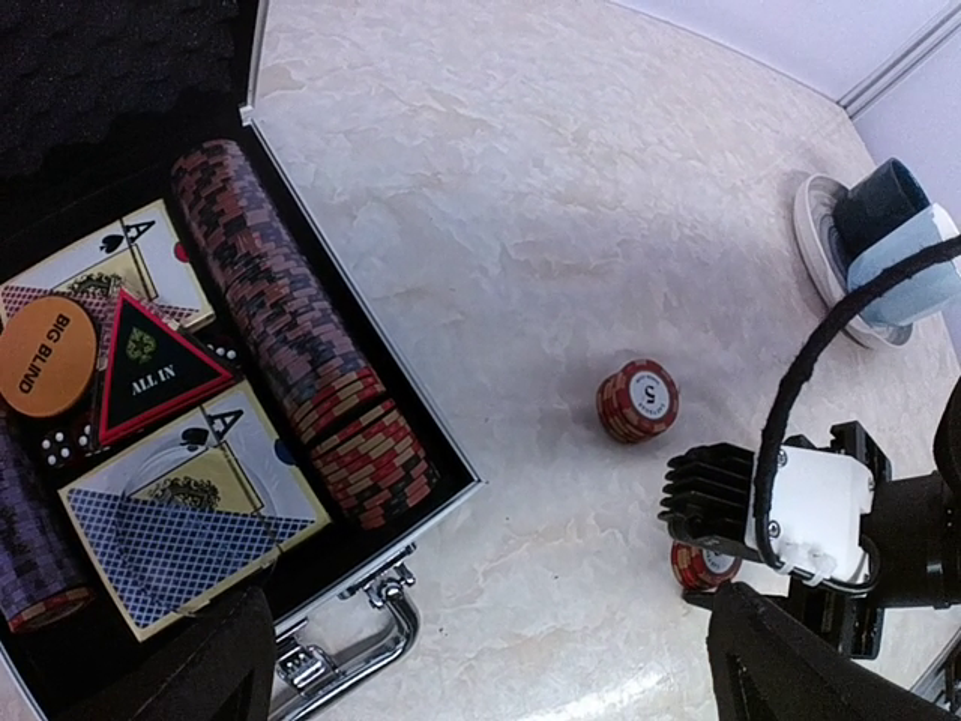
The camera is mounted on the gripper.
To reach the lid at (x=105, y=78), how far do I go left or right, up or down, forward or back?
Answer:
left: 15.0cm, up: 12.1cm, forward: 12.5cm
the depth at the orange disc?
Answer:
15.8cm
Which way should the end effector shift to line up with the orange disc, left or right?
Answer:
left
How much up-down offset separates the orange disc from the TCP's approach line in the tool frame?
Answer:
up: 2.5cm
